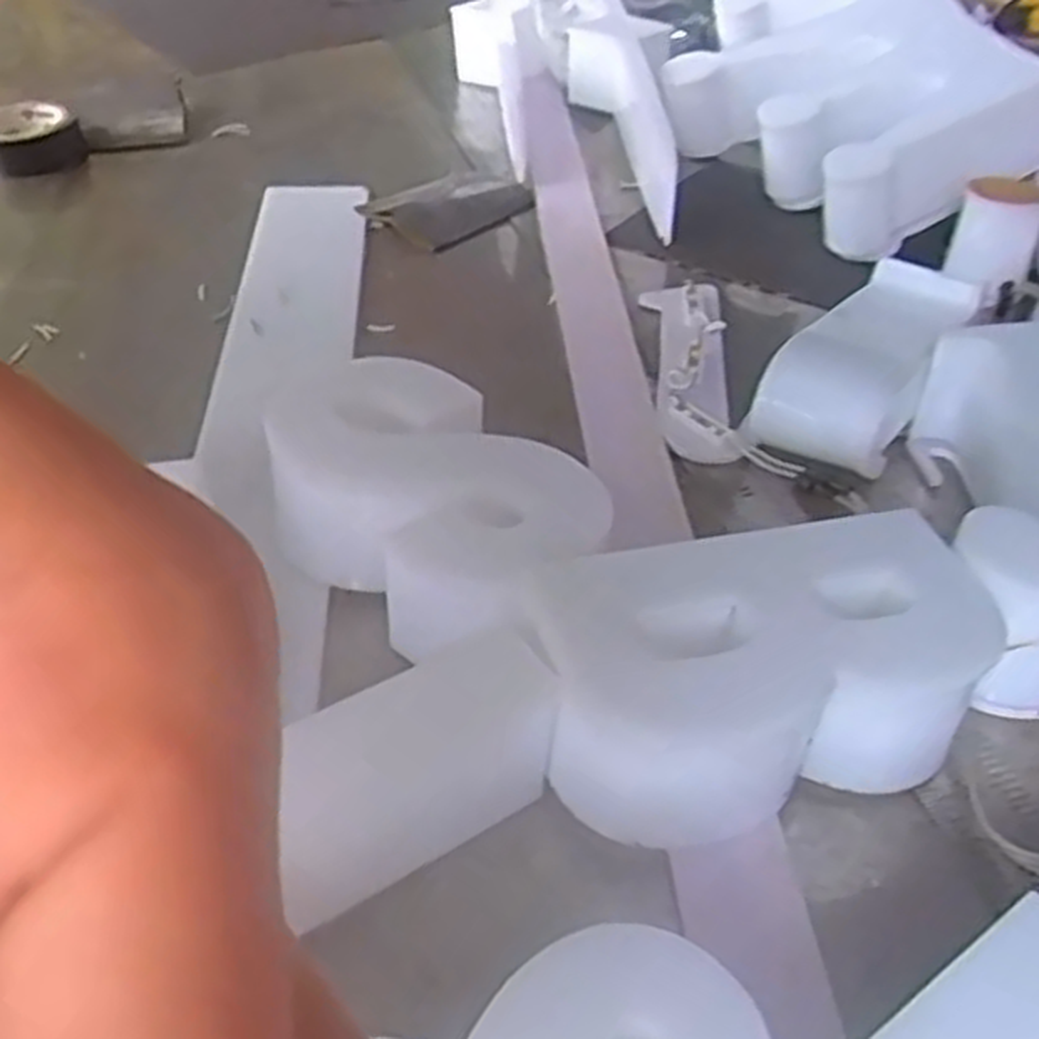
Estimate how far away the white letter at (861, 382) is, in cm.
39.6
